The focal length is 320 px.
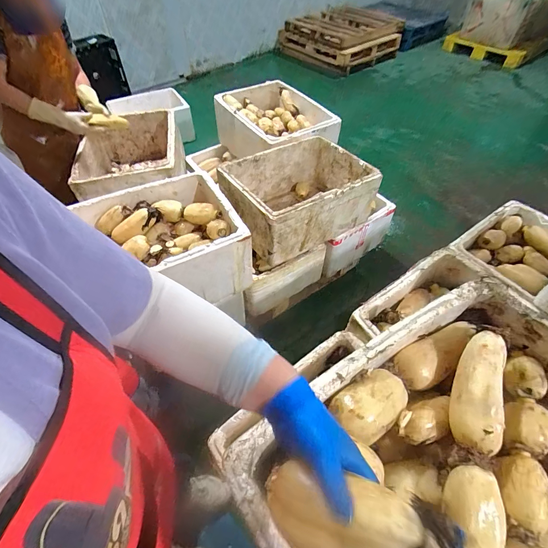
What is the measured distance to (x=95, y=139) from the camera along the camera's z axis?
160.5 cm

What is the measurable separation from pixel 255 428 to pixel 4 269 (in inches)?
16.32

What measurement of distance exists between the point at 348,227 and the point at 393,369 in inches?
40.57

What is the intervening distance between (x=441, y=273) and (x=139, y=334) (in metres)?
1.032

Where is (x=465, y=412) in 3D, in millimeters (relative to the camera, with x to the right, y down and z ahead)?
(296, 214, 494)

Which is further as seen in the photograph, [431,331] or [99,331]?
[431,331]

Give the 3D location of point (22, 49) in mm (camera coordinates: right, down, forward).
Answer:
(-958, -856, 1219)

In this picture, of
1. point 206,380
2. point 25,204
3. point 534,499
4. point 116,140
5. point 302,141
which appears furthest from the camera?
point 116,140

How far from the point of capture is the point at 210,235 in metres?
1.208

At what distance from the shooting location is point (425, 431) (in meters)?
0.515

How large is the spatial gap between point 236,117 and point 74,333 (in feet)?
5.566

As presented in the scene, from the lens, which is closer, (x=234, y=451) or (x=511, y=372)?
(x=234, y=451)

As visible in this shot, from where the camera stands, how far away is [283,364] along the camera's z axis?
356mm

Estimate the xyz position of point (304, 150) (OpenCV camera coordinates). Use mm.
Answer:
(155, -620, 1605)

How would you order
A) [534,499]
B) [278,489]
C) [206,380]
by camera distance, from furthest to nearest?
[534,499] > [206,380] > [278,489]

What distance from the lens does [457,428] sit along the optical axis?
49.3cm

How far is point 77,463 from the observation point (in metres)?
0.201

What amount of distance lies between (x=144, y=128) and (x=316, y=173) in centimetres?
94.8

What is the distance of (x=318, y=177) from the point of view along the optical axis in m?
1.663

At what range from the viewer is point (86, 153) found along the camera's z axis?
5.112ft

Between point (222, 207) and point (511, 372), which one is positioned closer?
point (511, 372)

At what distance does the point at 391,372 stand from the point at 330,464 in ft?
1.081

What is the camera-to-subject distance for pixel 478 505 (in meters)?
0.447
